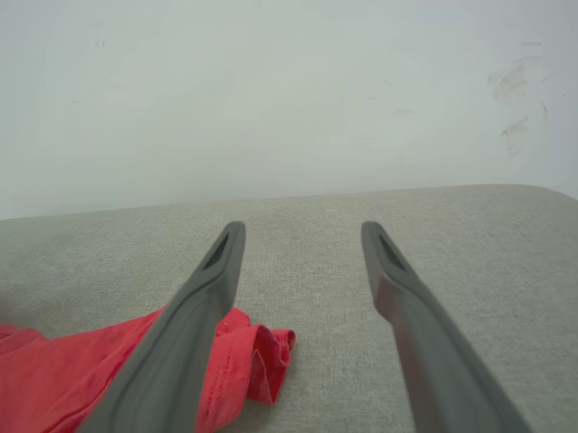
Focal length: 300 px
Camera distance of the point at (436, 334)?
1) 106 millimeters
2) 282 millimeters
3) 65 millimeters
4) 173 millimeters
3
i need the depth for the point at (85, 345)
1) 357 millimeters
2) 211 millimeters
2
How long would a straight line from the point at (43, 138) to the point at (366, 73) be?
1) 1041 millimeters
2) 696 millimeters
2
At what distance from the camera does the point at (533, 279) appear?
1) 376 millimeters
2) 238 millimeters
2
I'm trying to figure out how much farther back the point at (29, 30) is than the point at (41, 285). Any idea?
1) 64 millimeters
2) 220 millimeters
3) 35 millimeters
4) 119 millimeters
2
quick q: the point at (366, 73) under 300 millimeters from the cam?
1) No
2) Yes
1
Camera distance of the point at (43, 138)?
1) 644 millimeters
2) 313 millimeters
1
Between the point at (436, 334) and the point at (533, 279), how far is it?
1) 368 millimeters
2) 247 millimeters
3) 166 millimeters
2
